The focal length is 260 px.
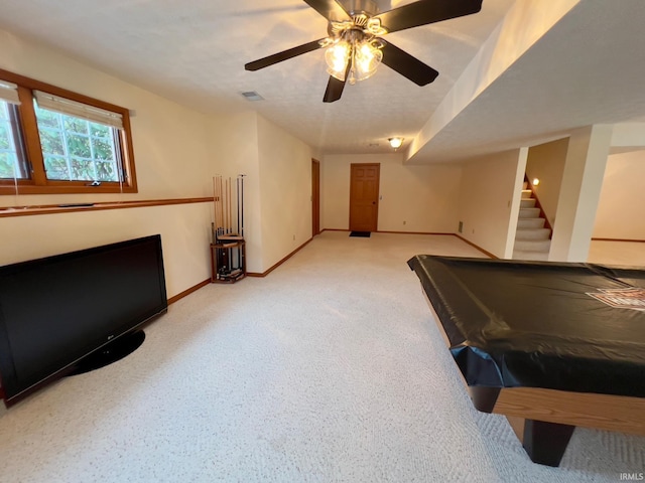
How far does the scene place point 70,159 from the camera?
2.16m

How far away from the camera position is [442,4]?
3.35ft

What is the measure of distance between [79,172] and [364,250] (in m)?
4.46

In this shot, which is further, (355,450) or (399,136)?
(399,136)

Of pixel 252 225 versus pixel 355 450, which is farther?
pixel 252 225

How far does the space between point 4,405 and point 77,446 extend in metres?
0.69

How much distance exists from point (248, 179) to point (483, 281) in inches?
117

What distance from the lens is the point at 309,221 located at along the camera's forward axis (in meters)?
6.10

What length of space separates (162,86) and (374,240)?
4978mm

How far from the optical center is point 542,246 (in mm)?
5059

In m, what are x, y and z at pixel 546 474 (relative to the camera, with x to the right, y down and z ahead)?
(1.03, 1.07, 1.20)

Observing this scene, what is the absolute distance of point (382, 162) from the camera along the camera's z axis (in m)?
7.07

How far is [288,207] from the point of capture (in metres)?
4.73

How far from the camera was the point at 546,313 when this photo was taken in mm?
1386

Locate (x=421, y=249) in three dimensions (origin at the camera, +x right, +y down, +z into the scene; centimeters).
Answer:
(211, 16, 558)

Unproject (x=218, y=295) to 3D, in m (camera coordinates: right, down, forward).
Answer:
(-1.27, 0.66, 3.20)

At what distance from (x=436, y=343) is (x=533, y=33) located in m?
2.08

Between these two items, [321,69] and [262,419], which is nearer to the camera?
[262,419]

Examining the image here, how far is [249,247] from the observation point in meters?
3.80

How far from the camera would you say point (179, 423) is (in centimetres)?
147

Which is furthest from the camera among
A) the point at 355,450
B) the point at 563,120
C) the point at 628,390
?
the point at 563,120

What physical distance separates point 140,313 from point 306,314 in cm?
150

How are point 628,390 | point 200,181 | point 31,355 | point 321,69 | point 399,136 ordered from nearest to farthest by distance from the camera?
1. point 628,390
2. point 31,355
3. point 321,69
4. point 200,181
5. point 399,136
